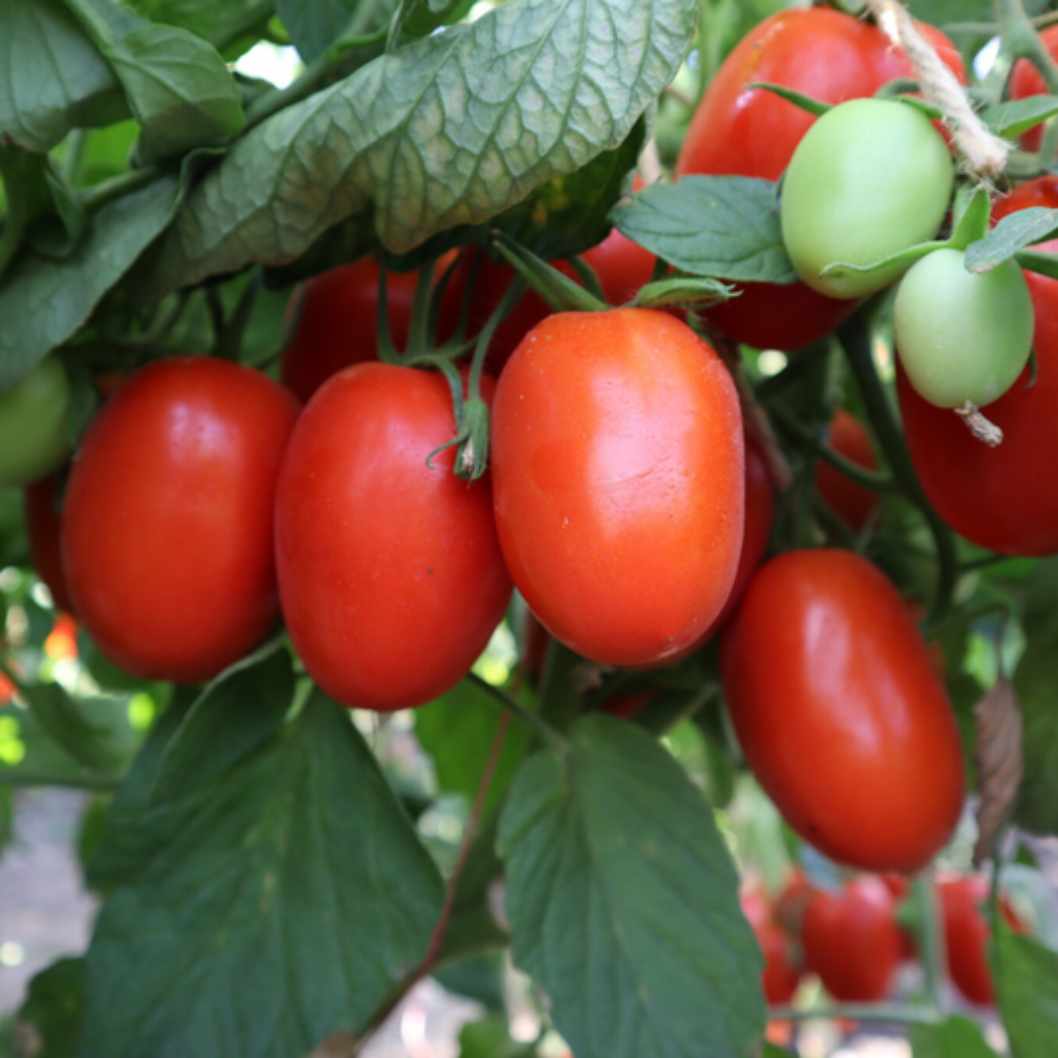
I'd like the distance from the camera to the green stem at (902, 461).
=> About 40.2 centimetres
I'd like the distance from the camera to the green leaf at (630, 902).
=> About 38.5 centimetres
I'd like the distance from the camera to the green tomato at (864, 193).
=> About 30.4 centimetres
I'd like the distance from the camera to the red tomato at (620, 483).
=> About 30.8 centimetres
